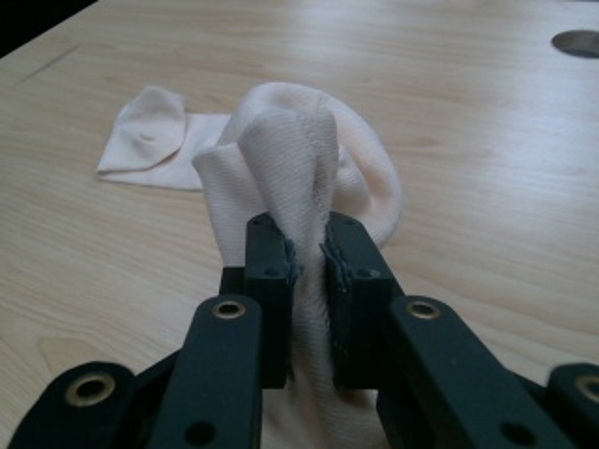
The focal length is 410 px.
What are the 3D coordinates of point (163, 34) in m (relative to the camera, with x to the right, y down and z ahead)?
(-0.147, -0.206, 0.429)

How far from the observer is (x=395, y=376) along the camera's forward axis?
2.95 inches

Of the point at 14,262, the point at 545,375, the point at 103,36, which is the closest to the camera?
the point at 545,375

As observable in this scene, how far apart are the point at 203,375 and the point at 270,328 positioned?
0.080 ft

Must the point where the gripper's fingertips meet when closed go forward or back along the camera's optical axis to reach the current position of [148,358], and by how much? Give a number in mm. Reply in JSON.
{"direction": "forward", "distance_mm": 77}

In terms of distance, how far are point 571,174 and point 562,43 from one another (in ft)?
0.548

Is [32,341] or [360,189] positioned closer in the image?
[360,189]

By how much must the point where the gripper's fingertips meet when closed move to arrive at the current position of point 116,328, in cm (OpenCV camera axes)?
(-9.3, 4.7, 8.8)

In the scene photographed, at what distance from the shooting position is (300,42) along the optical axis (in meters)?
0.392

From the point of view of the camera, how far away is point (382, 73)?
1.119 ft

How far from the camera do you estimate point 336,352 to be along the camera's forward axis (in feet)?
0.278

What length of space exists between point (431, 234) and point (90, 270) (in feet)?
0.635

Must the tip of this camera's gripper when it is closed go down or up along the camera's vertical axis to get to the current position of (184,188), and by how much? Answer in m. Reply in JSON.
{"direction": "up", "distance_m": 0.031}

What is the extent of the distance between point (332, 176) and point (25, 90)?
0.401 metres

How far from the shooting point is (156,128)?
0.971ft

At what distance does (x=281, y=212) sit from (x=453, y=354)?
0.156 ft

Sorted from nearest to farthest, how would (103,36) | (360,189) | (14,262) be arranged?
(360,189), (14,262), (103,36)

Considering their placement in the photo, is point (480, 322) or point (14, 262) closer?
point (480, 322)

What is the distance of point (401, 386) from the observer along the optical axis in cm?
7.3

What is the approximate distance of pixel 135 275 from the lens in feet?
0.727

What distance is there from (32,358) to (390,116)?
0.883 ft

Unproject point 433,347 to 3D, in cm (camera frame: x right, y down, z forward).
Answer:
(2.0, 1.9, 6.4)

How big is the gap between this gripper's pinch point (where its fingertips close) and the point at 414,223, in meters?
0.138

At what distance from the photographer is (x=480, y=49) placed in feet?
1.169

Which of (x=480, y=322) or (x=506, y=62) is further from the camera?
(x=506, y=62)

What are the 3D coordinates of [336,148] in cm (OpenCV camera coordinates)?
(0.9, -2.0, 10.7)

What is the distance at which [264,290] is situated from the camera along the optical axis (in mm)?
77
